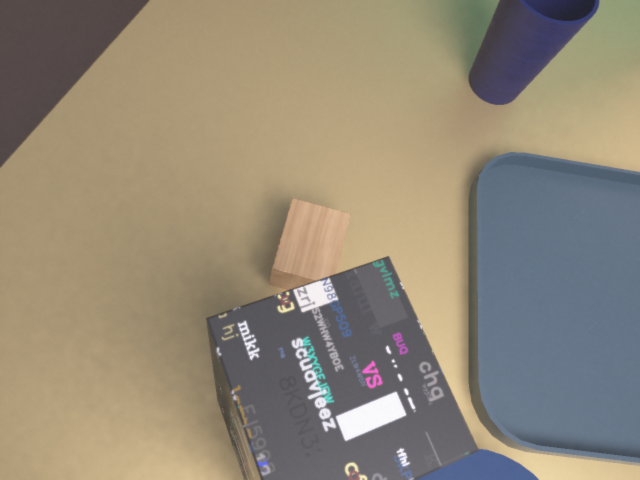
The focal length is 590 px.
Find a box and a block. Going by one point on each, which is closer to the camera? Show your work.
Box: at (335, 383), depth ≈ 19.4 cm
Block: at (309, 245), depth ≈ 38.8 cm
Compare the depths: 19.4 < 38.8
Answer: box
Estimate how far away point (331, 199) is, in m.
0.44
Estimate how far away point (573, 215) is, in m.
0.46
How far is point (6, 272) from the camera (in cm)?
38.8
